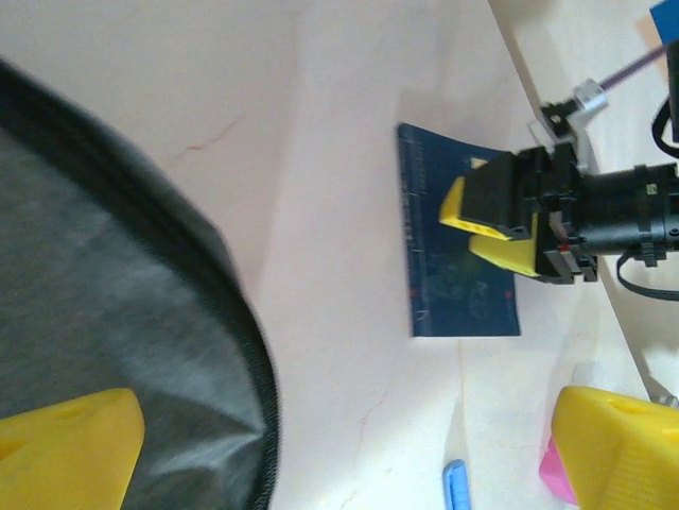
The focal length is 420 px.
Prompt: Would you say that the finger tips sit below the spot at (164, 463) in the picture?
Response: No.

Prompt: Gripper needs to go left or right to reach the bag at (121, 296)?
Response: Left.

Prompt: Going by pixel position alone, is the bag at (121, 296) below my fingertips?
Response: No.

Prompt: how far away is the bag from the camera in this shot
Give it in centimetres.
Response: 17.9 centimeters.

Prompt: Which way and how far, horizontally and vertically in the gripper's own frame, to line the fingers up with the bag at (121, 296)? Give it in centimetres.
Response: 9.6 centimeters to the left, 2.2 centimeters down.

